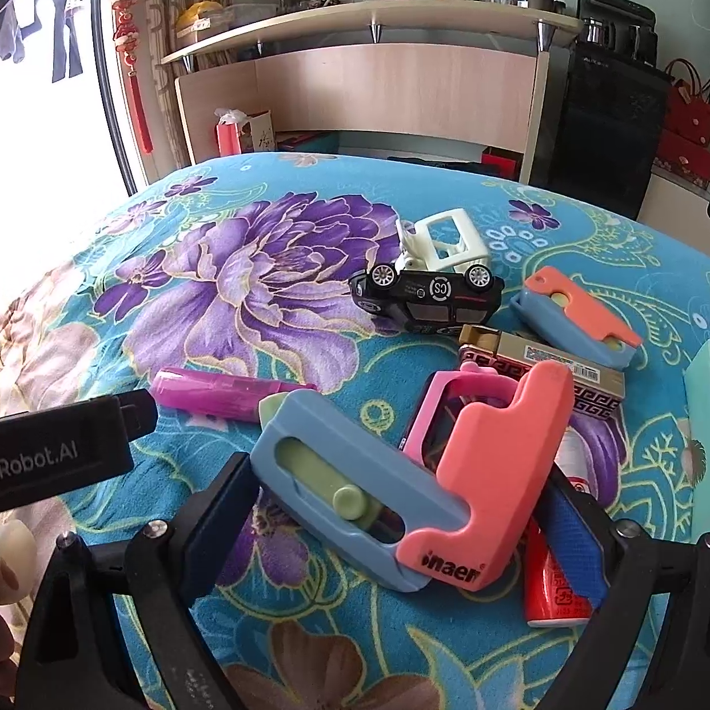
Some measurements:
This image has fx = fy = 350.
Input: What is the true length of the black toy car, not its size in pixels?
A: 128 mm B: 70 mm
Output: B
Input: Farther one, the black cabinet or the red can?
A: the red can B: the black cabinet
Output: B
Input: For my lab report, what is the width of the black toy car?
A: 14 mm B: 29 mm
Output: B
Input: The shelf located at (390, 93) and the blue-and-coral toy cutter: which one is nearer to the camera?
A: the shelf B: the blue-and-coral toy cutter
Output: B
